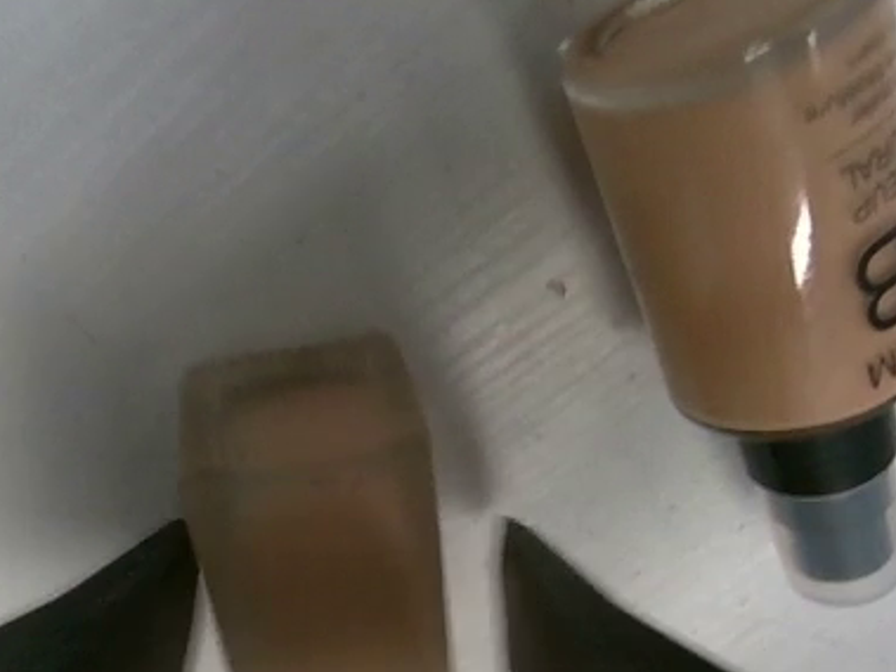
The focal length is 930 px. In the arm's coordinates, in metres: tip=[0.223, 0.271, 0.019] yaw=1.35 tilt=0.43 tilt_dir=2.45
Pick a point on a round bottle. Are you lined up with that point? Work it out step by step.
Round bottle: at (752, 190)
Going straight down, the gripper lands at: (346, 540)
Gap right in the image ~ 0.041 m
Gap up in the image ~ 0.061 m
Image right, in the arm's axes = (cos(yaw), sin(yaw)) = (cos(1.35), sin(1.35)) = (0.219, 0.976)
Image up, in the arm's axes = (-sin(yaw), cos(yaw)) = (-0.976, 0.219)
Move = gap right * image right + gap up * image up = 0.041 * (0.219, 0.976) + 0.061 * (-0.976, 0.219) = (-0.051, 0.053) m
New position = tip + move = (0.223, 0.271) + (-0.051, 0.053) = (0.172, 0.324) m
Length of the move = sqrt((-0.051)**2 + 0.053**2) = 0.074 m
Lined up (within 0.02 m)? 0.074 >= 0.02, so no
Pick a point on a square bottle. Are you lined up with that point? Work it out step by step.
Square bottle: at (313, 590)
Going straight down, the gripper lands at: (346, 540)
Gap right in the image ~ -0.008 m
Gap up in the image ~ 0.009 m, after correcting for the viewing angle (in raw pixels, the point is below the landing spot)
Image right, in the arm's axes = (cos(yaw), sin(yaw)) = (cos(1.35), sin(1.35)) = (0.219, 0.976)
Image up, in the arm's axes = (-sin(yaw), cos(yaw)) = (-0.976, 0.219)
Move = gap right * image right + gap up * image up = -0.008 * (0.219, 0.976) + 0.009 * (-0.976, 0.219) = (-0.011, -0.006) m
New position = tip + move = (0.223, 0.271) + (-0.011, -0.006) = (0.212, 0.265) m
Length of the move = sqrt((-0.011)**2 + (-0.006)**2) = 0.013 m
Lined up (within 0.02 m)? 0.013 < 0.02, so yes
